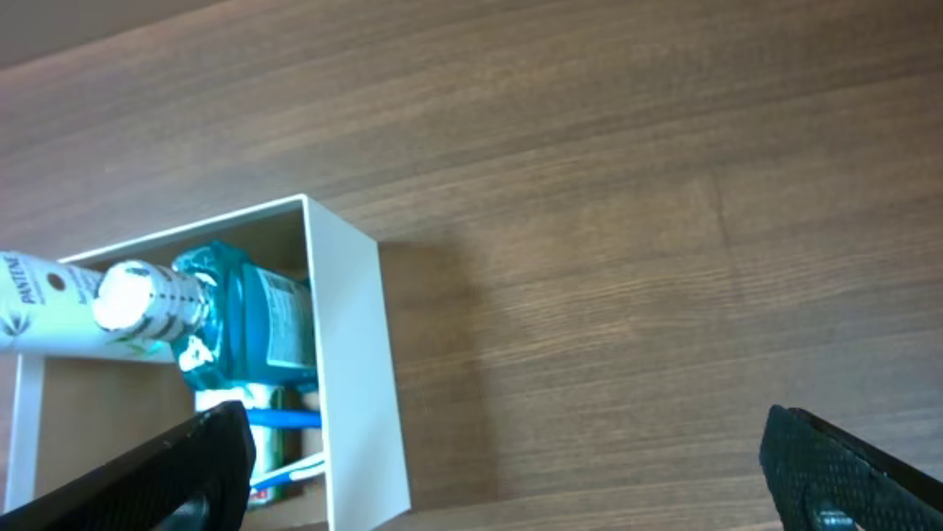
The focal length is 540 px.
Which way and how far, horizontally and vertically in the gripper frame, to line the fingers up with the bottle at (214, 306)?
Left: 5.8 inches and down: 2.6 inches

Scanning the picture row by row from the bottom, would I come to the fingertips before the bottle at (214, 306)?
Yep

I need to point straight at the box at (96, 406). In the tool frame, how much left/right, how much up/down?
Left: 10.9 inches and down: 6.8 inches

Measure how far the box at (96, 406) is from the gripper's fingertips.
About 14.9 inches

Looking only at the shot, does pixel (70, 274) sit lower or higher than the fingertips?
Higher

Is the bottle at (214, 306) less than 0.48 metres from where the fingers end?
Yep

